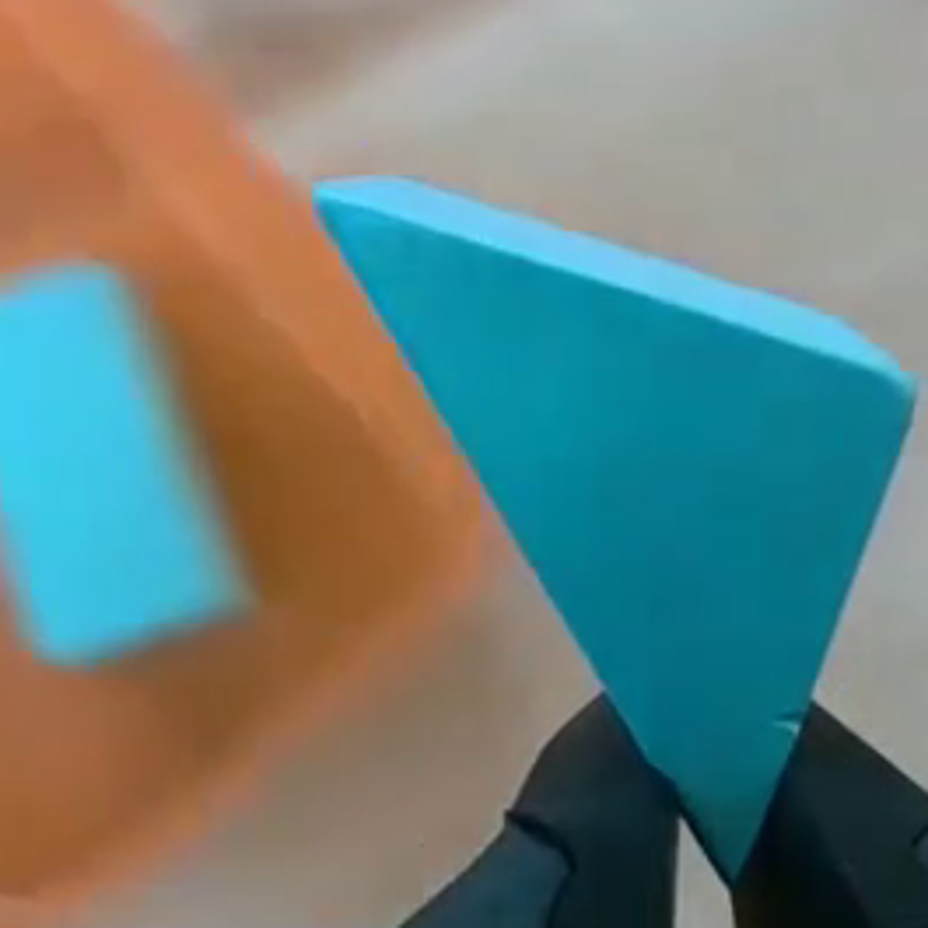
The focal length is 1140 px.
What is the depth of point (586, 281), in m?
0.072
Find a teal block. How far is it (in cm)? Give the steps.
Location: (82, 467)
Edge pixels: (14, 281), (148, 642)
Size in pixels = √((148 - 14)² + (642 - 281)²) = 385 px
Physical size ≈ 6.2 cm
Distance from the camera = focal length · physical size / size in pixels = 1140 · 6.2 / 385 = 18.4 cm
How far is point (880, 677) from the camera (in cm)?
21.8
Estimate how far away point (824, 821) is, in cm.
7.5
